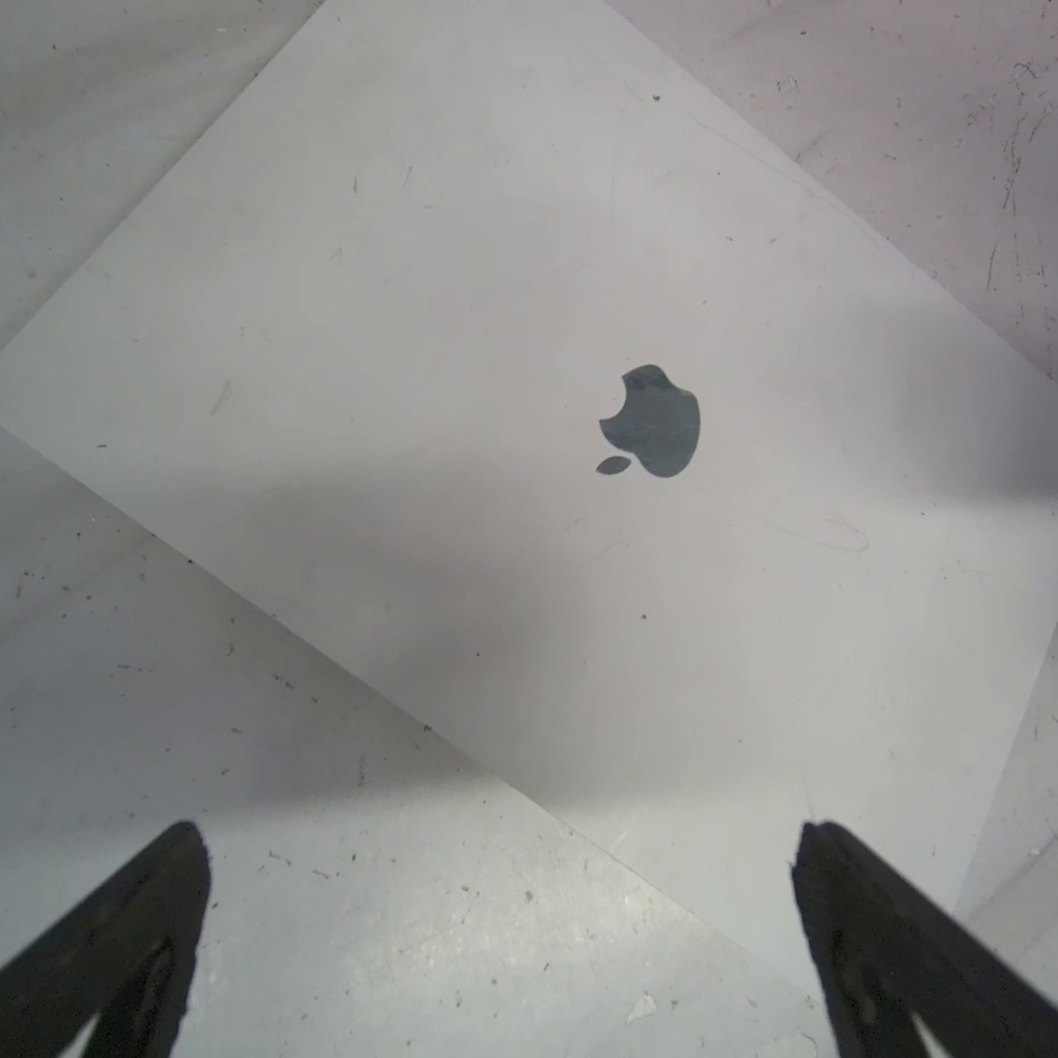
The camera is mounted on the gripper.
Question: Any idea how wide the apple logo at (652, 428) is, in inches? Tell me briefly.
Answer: About 1.0 in, judging by the image.

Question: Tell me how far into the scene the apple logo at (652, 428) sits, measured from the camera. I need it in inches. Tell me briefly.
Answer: It's roughly 7.1 in from the lens.

